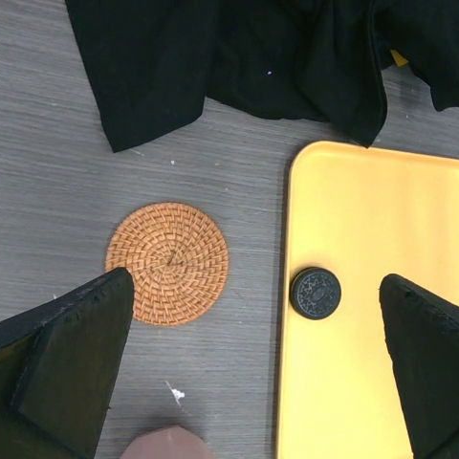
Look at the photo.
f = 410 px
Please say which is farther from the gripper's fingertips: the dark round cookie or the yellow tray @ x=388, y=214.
yellow tray
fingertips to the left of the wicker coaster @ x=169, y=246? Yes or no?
no
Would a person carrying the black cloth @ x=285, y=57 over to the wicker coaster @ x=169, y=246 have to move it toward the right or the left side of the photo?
left
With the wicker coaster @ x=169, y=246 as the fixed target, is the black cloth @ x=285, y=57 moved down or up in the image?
down
